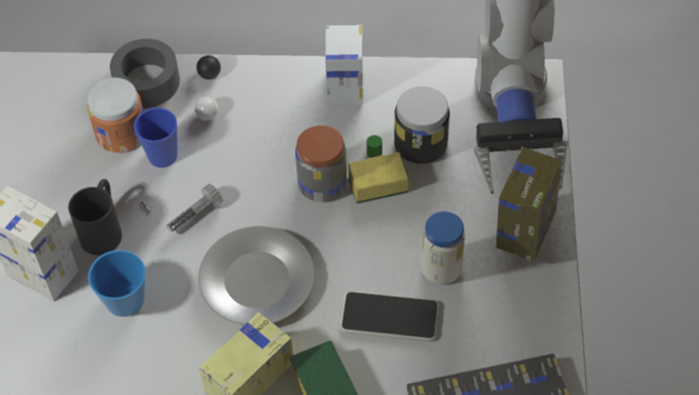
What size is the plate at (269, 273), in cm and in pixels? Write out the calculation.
Real size ~ 17.6 cm
Edge pixels: (199, 279), (313, 270)
Size in the image = sqrt((313 - 199)**2 + (279 - 270)**2) = 114 px
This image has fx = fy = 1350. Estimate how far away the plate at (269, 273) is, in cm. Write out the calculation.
Depth = focal length * real size / size in the image = 1350 * 17.6 / 114 = 208.4 cm
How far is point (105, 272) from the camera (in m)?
2.05
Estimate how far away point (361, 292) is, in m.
2.06
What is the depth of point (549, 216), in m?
2.06
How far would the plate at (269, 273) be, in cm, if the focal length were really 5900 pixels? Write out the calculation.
Depth = focal length * real size / size in the image = 5900 * 17.6 / 114 = 910.9 cm
